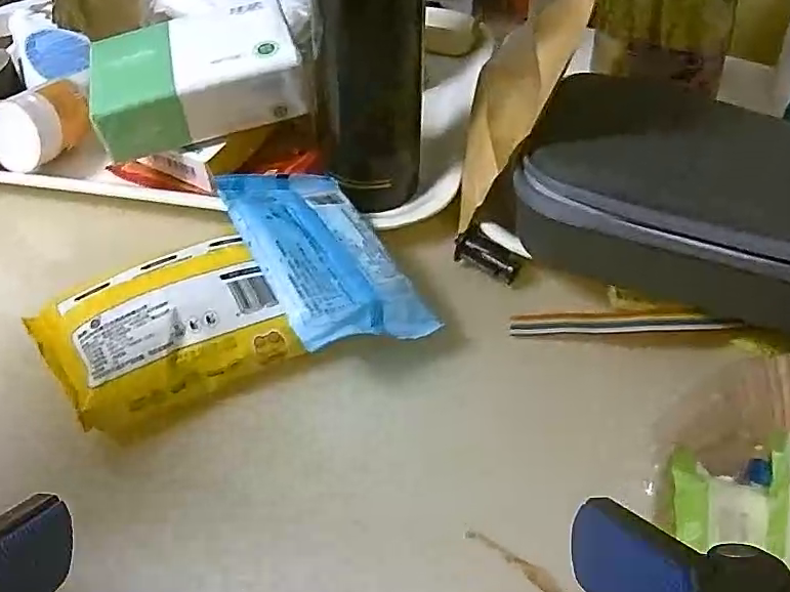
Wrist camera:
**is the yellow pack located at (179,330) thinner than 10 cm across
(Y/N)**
Y

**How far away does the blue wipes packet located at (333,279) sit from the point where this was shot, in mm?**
384 mm, roughly.

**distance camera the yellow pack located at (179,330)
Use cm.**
Roughly 36.9 cm from the viewpoint.

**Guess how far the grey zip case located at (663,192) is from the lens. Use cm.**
Estimated at 35.7 cm.

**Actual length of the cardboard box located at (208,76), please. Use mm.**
Looks like 129 mm.

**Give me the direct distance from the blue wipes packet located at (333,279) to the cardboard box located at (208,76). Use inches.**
Close to 6.1 in.

